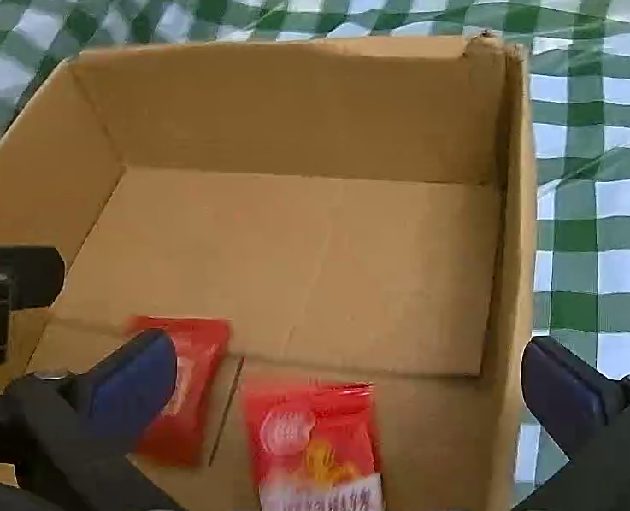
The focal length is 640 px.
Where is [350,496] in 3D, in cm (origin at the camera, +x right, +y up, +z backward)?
(1.4, -10.4, -26.1)

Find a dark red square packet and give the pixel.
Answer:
[184, 388]

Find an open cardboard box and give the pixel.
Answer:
[515,217]

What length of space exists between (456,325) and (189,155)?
0.686 feet

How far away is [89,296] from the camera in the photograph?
0.373 m

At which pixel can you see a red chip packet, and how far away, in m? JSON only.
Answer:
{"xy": [314, 446], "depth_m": 0.280}

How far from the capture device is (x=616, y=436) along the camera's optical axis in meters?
0.075

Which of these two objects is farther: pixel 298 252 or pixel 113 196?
pixel 113 196

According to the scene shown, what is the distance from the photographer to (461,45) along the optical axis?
11.83 inches

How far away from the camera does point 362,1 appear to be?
54.9 cm

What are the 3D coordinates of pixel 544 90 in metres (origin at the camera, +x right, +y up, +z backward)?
(0.169, 0.120, -0.439)

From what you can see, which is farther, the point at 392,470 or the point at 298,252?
the point at 298,252

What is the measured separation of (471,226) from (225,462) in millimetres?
182

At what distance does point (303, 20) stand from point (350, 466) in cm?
42.1

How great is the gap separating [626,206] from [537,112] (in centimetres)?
10.3

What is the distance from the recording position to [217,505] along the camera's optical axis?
28.0 centimetres

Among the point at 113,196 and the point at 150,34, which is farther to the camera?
the point at 150,34

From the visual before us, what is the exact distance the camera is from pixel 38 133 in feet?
1.145

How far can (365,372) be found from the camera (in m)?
0.309

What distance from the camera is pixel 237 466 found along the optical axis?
0.958 ft
